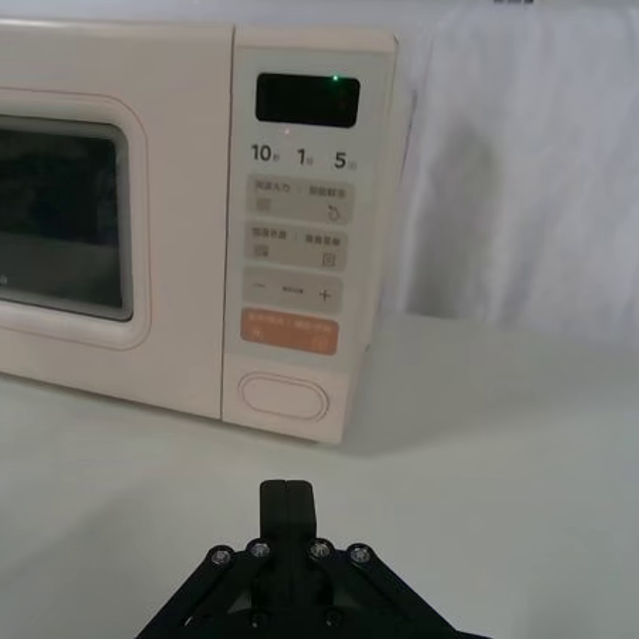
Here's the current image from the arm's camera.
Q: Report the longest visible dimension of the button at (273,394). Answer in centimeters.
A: 5.7 centimetres
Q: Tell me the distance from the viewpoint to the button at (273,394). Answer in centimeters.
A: 35.5 centimetres
